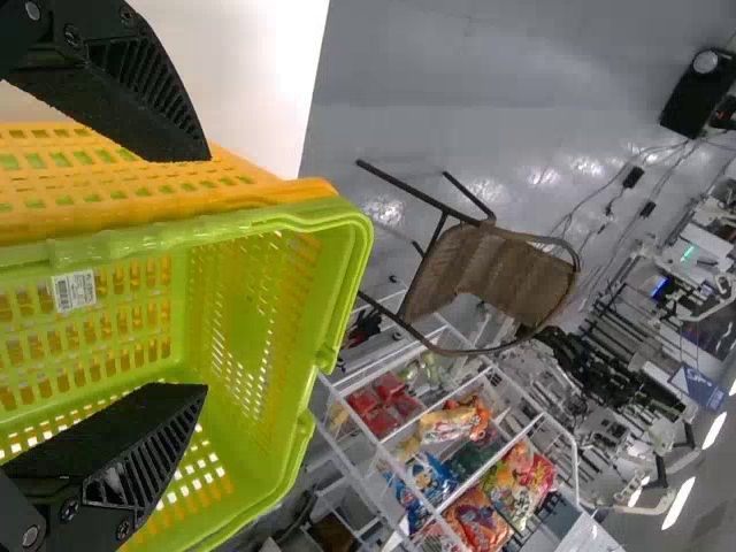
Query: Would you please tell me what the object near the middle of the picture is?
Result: It is a brown chair with a dark frame.
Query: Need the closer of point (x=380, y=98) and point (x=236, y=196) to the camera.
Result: point (x=236, y=196)
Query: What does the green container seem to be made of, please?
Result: It seems to be made of plastic.
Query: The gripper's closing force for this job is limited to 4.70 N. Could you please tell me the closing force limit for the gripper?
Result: 4.70 N
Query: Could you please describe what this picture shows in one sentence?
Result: A gripper's two black fingers are beside a green and an orange plastic basket, with a brown chair, a white wire rack of colourful packets and cluttered equipment on a grey floor beyond.
